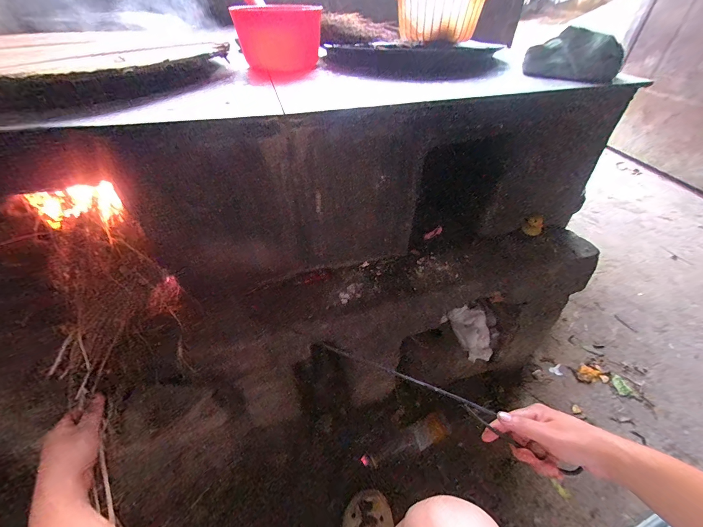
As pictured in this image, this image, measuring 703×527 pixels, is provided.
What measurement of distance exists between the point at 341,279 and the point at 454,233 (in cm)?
31.5

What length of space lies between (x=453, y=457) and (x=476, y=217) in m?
0.598

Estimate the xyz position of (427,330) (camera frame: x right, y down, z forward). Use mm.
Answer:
(209, 184, 833)

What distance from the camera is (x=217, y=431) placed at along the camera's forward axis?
0.730m

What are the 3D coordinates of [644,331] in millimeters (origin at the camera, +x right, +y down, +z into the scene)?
(977, 228, 1008)

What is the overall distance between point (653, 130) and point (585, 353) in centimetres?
149.7

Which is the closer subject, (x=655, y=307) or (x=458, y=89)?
(x=458, y=89)

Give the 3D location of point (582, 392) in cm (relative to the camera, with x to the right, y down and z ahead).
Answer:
(67.0, 37.4, 87.6)

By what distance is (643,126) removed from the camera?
1.684m

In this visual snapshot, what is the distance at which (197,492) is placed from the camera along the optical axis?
67.2 cm

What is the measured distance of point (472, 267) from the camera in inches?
30.56

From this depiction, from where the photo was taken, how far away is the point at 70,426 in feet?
1.256

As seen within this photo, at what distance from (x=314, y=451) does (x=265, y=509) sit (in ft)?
0.510

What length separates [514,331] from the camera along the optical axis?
0.807m

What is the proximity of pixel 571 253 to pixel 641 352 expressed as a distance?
0.586m

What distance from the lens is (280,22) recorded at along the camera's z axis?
0.599m

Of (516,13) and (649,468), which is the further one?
(516,13)

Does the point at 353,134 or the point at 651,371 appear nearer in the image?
the point at 353,134

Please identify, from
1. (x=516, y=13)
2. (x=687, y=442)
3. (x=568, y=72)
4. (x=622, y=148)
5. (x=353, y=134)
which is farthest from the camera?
(x=622, y=148)

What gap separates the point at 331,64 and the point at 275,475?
101.5 centimetres

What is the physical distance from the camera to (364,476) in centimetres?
75.1

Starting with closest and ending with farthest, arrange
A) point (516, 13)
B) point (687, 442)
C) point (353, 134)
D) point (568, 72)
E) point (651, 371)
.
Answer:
point (353, 134)
point (568, 72)
point (687, 442)
point (651, 371)
point (516, 13)

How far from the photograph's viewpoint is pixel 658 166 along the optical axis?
66.05 inches
